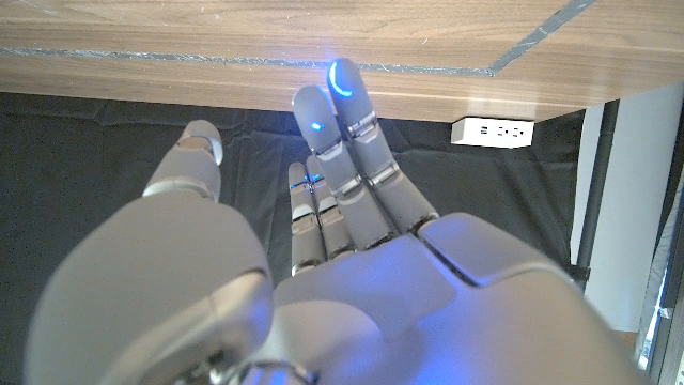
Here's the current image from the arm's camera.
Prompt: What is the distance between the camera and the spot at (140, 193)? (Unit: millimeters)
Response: roughly 629mm

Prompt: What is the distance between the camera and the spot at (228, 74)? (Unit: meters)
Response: roughly 0.382m

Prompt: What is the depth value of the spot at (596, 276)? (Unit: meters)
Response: roughly 0.490m

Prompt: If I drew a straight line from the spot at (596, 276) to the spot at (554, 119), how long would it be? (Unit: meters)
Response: roughly 0.308m

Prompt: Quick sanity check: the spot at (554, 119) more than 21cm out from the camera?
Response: yes

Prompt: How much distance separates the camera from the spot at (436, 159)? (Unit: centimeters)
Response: roughly 56.4cm

